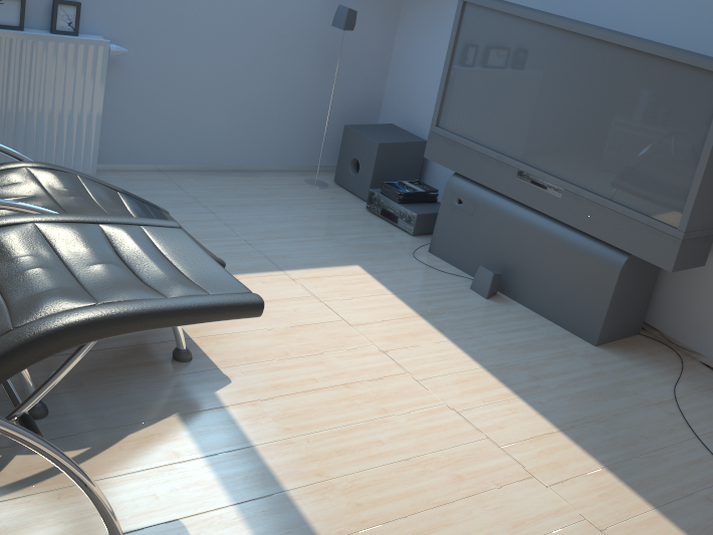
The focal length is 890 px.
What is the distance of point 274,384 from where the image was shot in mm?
3417

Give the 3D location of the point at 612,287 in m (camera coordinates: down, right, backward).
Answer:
(0.10, 1.22, -4.21)

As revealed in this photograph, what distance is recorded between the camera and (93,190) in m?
3.59

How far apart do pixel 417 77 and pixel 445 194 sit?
1331 millimetres

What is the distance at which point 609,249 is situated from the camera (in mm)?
4241

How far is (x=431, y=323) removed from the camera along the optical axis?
420 cm

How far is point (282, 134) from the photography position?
5.96 m

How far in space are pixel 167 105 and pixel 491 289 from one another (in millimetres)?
2288

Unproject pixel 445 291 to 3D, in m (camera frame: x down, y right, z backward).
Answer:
(0.12, 0.46, -4.60)

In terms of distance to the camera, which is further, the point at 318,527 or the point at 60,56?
the point at 60,56

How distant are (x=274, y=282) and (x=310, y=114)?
6.69 ft

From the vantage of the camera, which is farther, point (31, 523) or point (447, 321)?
point (447, 321)

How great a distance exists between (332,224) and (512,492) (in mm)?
2528

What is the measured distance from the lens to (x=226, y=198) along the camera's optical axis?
5.33 metres

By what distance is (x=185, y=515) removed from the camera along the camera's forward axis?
264 centimetres

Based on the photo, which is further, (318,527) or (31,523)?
(318,527)

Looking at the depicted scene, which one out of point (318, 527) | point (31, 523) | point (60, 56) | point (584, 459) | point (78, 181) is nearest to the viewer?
point (31, 523)

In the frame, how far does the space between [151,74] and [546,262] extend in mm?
2568

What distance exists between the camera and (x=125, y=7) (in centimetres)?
503

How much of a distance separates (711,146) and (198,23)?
3065mm

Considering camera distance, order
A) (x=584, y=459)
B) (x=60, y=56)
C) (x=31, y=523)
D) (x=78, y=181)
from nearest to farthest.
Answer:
1. (x=31, y=523)
2. (x=584, y=459)
3. (x=78, y=181)
4. (x=60, y=56)

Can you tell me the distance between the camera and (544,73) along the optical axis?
4.43 m

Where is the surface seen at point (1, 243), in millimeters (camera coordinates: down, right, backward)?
(-67, -953, -2464)
